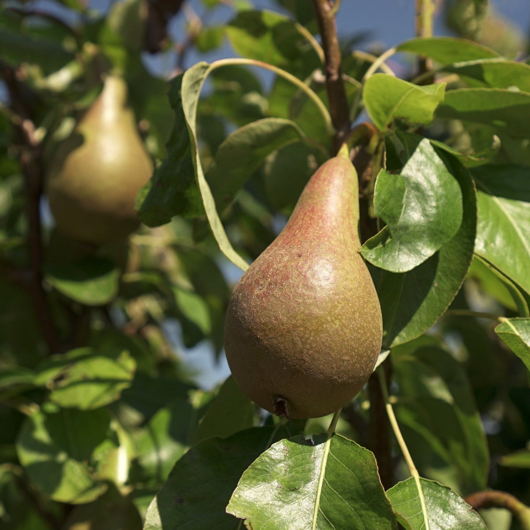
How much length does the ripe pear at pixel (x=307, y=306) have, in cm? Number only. 10.5
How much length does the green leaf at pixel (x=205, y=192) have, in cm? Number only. 9.1
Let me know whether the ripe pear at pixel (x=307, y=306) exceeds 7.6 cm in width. No.
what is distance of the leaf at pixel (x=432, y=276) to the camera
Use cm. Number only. 39.7
